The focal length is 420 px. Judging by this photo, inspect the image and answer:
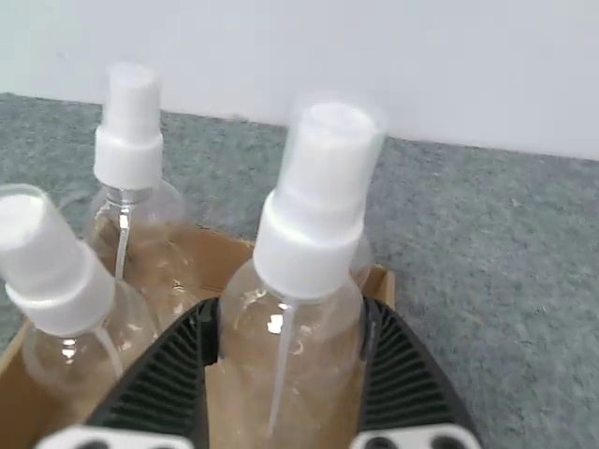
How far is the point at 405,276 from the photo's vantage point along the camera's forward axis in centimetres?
33.9

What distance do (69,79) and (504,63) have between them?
0.422 metres

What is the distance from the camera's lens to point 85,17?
373 mm

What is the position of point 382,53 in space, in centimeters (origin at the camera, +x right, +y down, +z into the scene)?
(7.2, -16.5, 40.7)

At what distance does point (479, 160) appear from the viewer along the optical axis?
0.447 metres

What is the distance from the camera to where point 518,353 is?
30.2cm

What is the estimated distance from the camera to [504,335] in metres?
0.313

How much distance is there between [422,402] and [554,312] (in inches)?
11.69

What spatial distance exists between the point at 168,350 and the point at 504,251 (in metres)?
0.339

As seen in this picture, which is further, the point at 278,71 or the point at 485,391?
the point at 278,71

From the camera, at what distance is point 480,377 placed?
0.291 meters

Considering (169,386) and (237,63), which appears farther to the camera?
(237,63)

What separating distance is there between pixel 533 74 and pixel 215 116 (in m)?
0.325

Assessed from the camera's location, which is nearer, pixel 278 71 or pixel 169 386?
pixel 169 386

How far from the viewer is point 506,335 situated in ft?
1.025

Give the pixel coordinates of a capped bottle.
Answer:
[299,282]

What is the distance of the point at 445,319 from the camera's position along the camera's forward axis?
1.052 feet

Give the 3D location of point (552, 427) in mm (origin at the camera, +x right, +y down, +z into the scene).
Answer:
(156, 129, 269)
